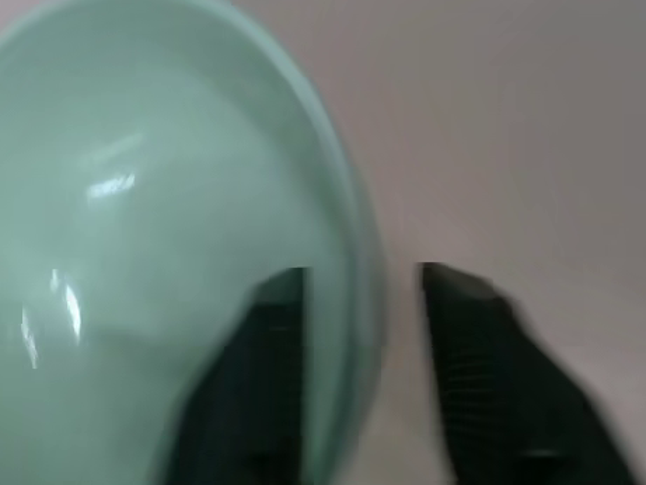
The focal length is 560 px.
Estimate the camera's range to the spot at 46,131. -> 14 centimetres
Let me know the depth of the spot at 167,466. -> 6 centimetres
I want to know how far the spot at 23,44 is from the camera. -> 12 centimetres
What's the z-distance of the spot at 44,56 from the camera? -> 12 centimetres
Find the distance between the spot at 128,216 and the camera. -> 15 centimetres
